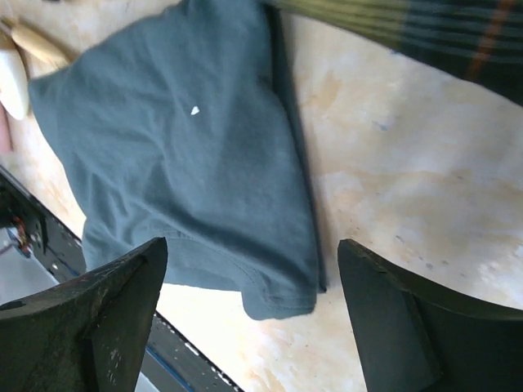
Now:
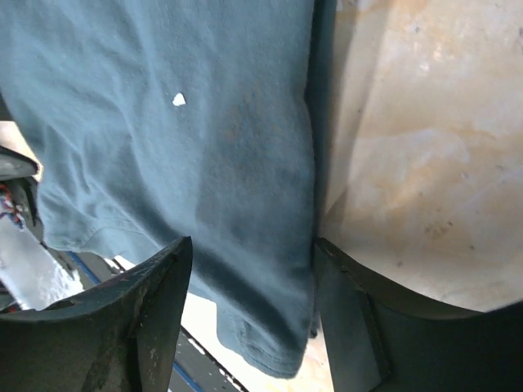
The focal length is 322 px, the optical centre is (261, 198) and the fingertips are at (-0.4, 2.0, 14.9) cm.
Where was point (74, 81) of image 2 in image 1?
[117, 126]
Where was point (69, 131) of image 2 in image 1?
[111, 171]
